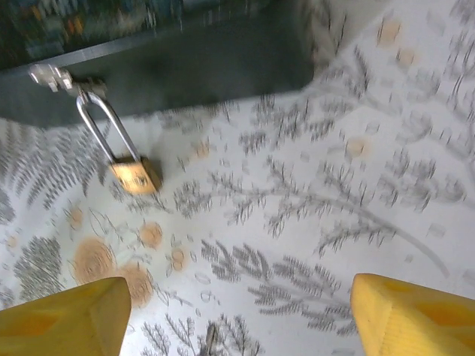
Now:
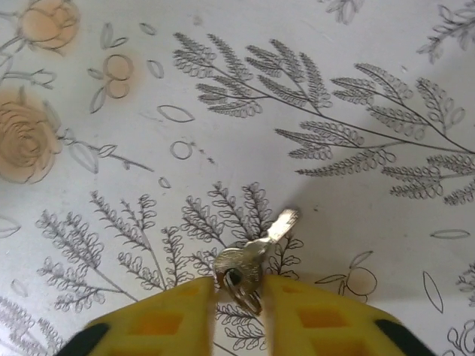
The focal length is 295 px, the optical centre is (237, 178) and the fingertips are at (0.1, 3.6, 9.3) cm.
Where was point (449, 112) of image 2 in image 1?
[332, 282]
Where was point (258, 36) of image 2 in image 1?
[237, 242]
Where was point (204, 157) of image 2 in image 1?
[215, 300]
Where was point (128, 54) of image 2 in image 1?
[181, 249]
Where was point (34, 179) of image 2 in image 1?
[142, 306]
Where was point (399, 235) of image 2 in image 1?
[315, 350]
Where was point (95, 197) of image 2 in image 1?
[167, 317]
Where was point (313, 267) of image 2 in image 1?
out of view
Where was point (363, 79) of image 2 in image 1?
[287, 265]
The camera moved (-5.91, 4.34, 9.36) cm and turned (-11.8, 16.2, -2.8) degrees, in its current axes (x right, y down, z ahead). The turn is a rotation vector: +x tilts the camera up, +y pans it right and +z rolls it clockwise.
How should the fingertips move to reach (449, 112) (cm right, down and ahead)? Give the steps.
In image 1: (332, 282)
Lens distortion: small
Corrected for the turn = (332, 282) rotated by (11.8, -16.2, 2.8) degrees = (240, 216)
Disparity in x = 240 − 449 = -209 px
Pixels from centre = 240 − 237 = 3 px
Depth = (focal length × move right − pixels from centre × move ahead) ÷ disparity = (295 × (-5.91) − 3 × 9.36) ÷ (-209) = (-1743.45 − 28.08) ÷ (-209) = -1771.53 ÷ (-209) = 8.5 cm
Right of the camera = (x − centre x) × depth ÷ focal length = (449 − 237) × 8.5 ÷ 295 = 6.1 cm
Down from the camera = (y − centre y) × depth ÷ focal length = (112 − 178) × 8.5 ÷ 295 = -1.9 cm
Offset = (right, down, depth) − fingertips = (6.1, -1.9, 8.5) − (0.1, 3.6, 9.3) = (6.0, -5.5, -0.8) cm
Between the fingers? no
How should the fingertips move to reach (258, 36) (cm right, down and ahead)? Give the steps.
In image 1: (237, 242)
Lens distortion: small
Corrected for the turn = (237, 242) rotated by (11.8, -16.2, 2.8) degrees = (150, 179)
Disparity in y = 179 − 36 = 143 px
Pixels from centre = 179 − 178 = 1 px
Depth = (focal length × move down − pixels from centre × move ahead) ÷ disparity = (295 × 4.34 − 1 × 9.36) ÷ 143 = (1280.3 − 9.36) ÷ 143 = 1270.94 ÷ 143 = 8.9 cm
Right of the camera = (x − centre x) × depth ÷ focal length = (258 − 237) × 8.9 ÷ 295 = 0.6 cm
Down from the camera = (y − centre y) × depth ÷ focal length = (36 − 178) × 8.9 ÷ 295 = -4.3 cm
Offset = (right, down, depth) − fingertips = (0.6, -4.3, 8.9) − (0.1, 3.6, 9.3) = (0.5, -7.9, -0.4) cm
Between the fingers? no
